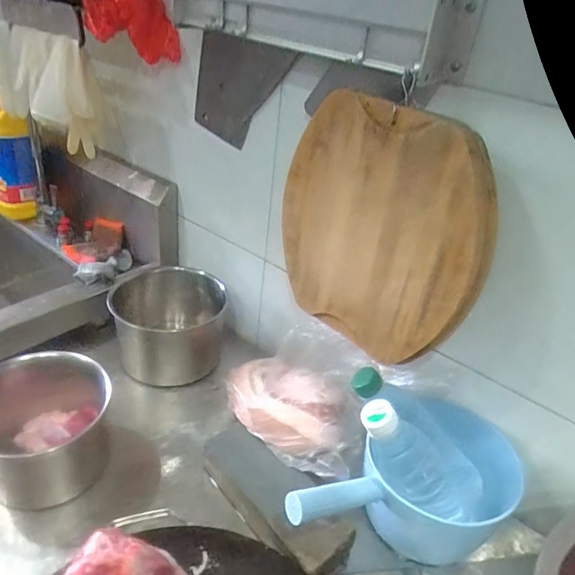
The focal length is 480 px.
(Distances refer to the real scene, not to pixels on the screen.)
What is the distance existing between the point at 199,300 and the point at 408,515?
0.464 meters

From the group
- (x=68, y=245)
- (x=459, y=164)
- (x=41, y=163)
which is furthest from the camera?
(x=41, y=163)

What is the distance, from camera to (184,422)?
2.200 ft

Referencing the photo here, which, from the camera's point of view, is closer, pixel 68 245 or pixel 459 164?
pixel 459 164

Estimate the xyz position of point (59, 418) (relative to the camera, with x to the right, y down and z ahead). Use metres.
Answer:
(-0.304, 0.175, 0.633)

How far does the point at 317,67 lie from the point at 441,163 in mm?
201

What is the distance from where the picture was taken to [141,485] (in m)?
0.583

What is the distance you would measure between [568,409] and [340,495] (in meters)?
0.261

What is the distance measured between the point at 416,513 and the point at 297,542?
0.129m

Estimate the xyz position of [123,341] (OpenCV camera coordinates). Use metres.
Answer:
(-0.237, 0.078, 0.688)

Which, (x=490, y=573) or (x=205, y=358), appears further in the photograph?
(x=205, y=358)

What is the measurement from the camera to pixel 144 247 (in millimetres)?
1034

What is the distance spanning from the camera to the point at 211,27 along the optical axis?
576 mm

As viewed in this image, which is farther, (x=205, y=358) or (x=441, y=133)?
(x=205, y=358)

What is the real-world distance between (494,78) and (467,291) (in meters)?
0.318

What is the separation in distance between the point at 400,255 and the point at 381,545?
0.333m

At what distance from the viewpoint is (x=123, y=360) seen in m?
0.708

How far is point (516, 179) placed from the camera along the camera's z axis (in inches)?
18.58

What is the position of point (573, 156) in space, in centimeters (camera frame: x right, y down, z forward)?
(26.9, -12.4, 44.7)

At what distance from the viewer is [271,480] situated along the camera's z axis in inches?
22.33

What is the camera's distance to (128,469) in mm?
591

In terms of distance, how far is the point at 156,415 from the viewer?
685mm

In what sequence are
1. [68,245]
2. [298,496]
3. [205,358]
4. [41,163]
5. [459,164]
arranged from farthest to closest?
[41,163] → [68,245] → [205,358] → [298,496] → [459,164]
